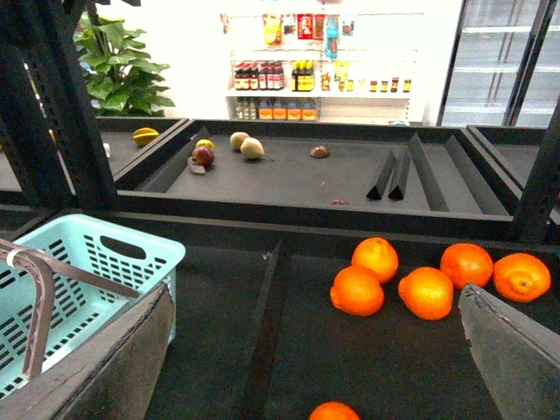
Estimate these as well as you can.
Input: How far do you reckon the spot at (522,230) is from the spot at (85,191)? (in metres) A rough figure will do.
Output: 1.00 m
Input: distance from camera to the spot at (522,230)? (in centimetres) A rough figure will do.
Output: 72 cm
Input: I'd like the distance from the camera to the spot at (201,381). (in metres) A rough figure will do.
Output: 0.54 m
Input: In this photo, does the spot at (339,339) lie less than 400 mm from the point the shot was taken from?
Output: Nope
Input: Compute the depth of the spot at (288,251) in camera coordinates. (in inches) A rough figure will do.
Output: 31 in
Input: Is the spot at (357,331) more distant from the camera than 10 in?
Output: Yep
